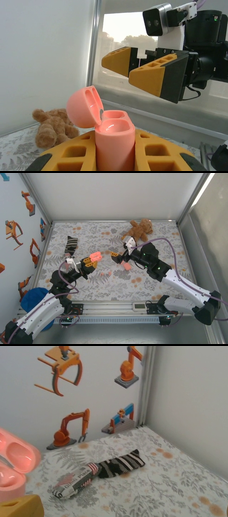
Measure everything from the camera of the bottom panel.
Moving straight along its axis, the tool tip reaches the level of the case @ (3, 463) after 5.0cm.
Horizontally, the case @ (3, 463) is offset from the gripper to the left.
